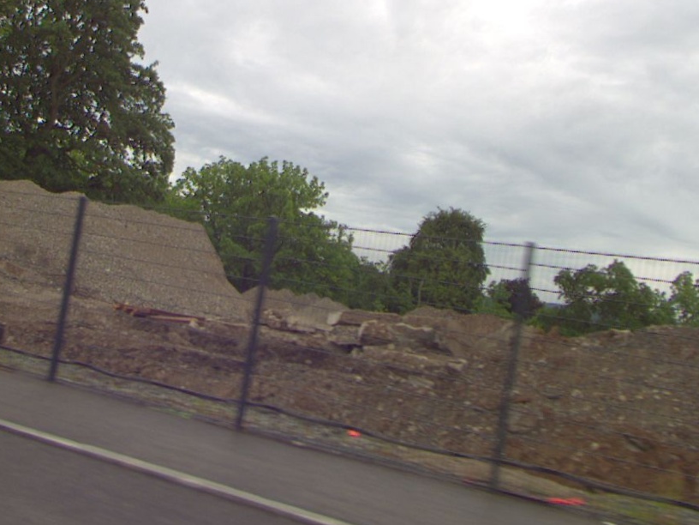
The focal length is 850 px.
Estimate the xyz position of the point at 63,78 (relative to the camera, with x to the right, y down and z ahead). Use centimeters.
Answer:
(-2101, -1308, 5988)

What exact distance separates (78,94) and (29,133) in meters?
10.3

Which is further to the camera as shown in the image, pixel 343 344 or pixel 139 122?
pixel 139 122

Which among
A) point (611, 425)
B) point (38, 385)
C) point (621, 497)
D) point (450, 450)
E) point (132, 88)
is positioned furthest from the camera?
point (132, 88)

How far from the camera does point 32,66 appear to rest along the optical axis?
178ft

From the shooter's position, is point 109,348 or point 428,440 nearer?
point 428,440

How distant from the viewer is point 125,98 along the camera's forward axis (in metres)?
50.6

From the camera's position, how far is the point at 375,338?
21481mm

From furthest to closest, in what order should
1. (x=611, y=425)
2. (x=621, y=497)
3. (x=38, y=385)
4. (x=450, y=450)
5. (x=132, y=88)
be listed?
(x=132, y=88) → (x=611, y=425) → (x=450, y=450) → (x=621, y=497) → (x=38, y=385)

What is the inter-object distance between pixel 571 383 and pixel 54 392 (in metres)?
14.4

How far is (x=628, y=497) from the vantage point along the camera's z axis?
13237 mm

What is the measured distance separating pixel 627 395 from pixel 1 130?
42660 millimetres

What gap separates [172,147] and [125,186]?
197 inches

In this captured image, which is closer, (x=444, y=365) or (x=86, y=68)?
(x=444, y=365)

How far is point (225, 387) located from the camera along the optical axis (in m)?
16.0

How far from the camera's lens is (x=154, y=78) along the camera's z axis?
52.2 meters

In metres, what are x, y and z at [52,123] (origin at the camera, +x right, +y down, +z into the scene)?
(-19.69, -8.94, 53.93)

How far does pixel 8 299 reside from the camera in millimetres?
27183

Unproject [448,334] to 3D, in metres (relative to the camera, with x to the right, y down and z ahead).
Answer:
(2.37, 1.74, 21.73)

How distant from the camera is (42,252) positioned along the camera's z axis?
112 ft

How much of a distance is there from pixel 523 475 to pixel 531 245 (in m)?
7.29

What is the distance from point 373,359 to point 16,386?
1331 cm

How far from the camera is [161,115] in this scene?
191 feet
